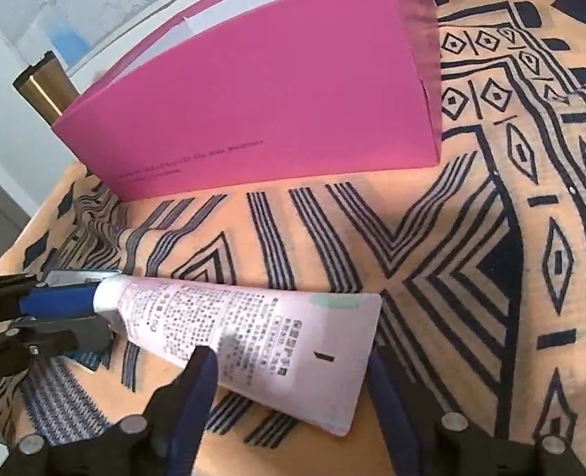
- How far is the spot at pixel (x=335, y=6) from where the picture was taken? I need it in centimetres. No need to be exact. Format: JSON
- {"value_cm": 12}
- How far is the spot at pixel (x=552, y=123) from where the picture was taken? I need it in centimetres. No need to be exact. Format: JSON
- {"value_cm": 15}
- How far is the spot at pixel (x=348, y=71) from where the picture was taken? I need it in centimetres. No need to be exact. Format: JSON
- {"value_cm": 15}
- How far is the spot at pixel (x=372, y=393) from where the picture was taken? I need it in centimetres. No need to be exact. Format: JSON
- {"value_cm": 10}
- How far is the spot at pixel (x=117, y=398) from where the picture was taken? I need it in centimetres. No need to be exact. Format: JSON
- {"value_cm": 16}
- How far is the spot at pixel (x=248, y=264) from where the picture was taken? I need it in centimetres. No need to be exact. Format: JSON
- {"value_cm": 19}
